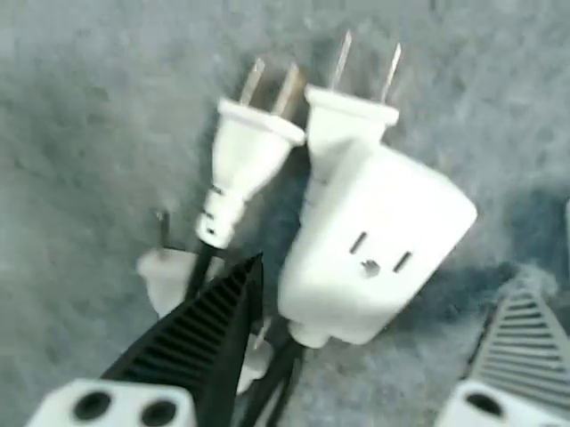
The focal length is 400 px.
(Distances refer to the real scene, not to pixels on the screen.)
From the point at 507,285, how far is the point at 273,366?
7.2 centimetres

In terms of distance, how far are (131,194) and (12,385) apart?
103 millimetres

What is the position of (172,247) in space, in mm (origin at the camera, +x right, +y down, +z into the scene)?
(-38, 11, 135)

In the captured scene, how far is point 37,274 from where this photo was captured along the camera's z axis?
151mm

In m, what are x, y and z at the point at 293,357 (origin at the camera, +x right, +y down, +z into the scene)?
(0.003, 0.044, 0.125)

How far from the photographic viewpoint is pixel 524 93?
10.0 cm

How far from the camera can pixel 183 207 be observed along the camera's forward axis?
12.8cm

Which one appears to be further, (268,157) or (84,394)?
(268,157)

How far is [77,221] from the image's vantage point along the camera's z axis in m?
0.142

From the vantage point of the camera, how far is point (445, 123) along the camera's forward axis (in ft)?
0.346

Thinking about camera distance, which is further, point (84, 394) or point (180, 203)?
point (180, 203)

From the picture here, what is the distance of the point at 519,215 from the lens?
106mm

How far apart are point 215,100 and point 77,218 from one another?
0.219 feet

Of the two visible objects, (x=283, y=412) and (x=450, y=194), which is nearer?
(x=450, y=194)

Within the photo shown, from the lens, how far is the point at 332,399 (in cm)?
13.0

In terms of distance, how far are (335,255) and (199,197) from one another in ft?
0.167

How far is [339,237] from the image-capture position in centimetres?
10.0
